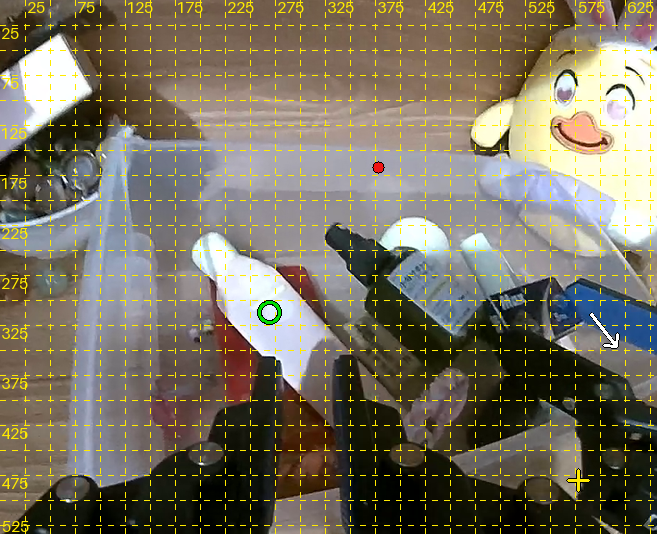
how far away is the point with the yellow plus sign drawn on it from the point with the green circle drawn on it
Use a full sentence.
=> The actual distance between the point with the green circle drawn on it and the point with the yellow plus sign drawn on it is close to 0.186 m.
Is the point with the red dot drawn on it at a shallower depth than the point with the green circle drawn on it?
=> no
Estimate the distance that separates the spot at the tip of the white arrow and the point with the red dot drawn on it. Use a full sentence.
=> Straight-line distance, the spot at the tip of the white arrow to the point with the red dot drawn on it: 0.155 m.
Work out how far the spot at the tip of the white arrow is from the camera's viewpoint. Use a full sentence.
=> The camera's distance to the spot at the tip of the white arrow comes out to 0.184 m.
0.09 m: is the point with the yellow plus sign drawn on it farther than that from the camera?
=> yes
